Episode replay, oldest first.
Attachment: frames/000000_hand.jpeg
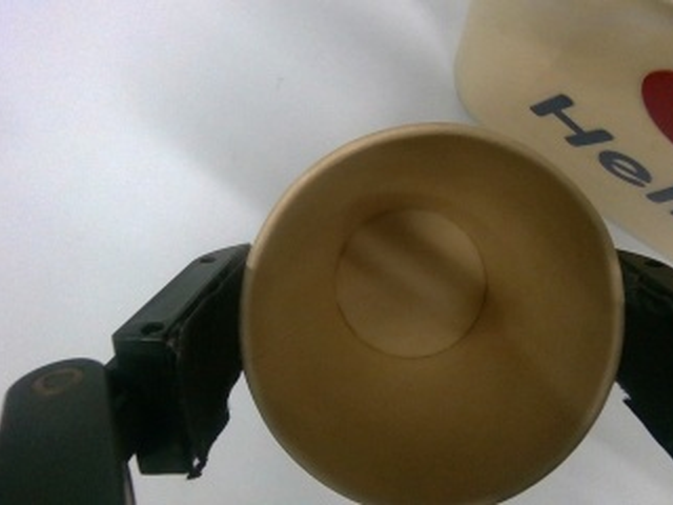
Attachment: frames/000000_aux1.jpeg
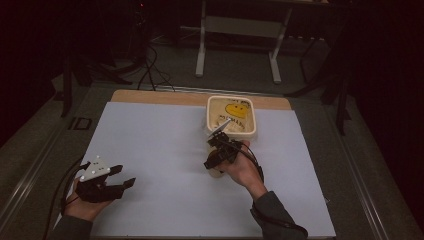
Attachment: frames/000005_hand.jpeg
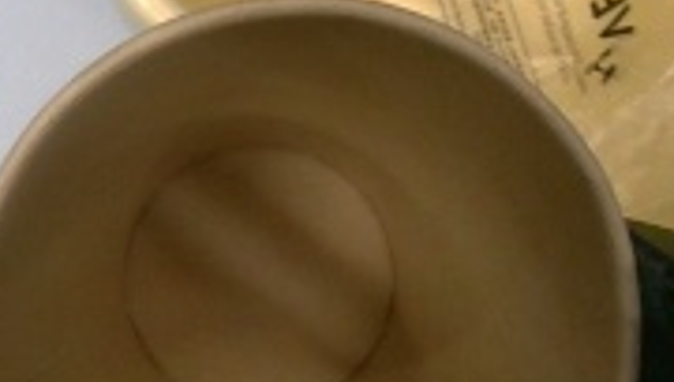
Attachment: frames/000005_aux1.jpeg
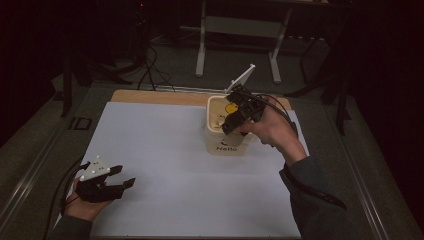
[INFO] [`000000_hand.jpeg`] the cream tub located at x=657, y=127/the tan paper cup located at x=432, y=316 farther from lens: The tan paper cup.
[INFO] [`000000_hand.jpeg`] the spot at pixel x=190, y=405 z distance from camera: 71 millimeters.
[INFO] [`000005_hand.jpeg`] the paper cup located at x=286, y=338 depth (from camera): 161 millimeters.
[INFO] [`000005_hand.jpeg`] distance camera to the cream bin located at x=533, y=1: 329 millimeters.
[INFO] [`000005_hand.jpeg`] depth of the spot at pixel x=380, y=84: 96 millimeters.
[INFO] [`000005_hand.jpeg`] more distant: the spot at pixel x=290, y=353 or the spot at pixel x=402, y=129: The spot at pixel x=290, y=353.
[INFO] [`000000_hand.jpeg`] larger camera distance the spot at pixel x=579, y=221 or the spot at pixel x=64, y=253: The spot at pixel x=64, y=253.
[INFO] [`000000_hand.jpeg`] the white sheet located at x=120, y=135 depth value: 180 millimeters.
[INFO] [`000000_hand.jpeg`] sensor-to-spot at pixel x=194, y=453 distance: 73 millimeters.
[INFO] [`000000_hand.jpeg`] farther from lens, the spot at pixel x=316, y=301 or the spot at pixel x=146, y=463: The spot at pixel x=316, y=301.
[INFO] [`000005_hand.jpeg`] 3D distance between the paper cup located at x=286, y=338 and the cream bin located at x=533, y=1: 213 millimeters.
